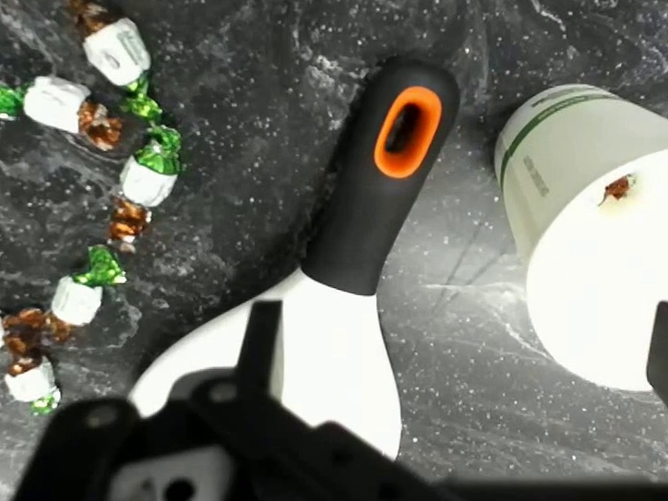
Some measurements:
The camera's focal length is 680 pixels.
Prompt: Let me know the depth of point (63, 279). Reply in plain English.
Response: Roughly 31.9 cm.

Prompt: Please tell me the depth of point (635, 214) as seen from the camera. Reply in plain English.
Response: 26.2 cm.

Prompt: What is the distance between the camera and point (605, 350)? Reply in plain English.
Response: Roughly 22.1 cm from the viewpoint.

Prompt: Report the depth value at point (530, 455). Reply in plain English.
Response: Roughly 39.3 cm.

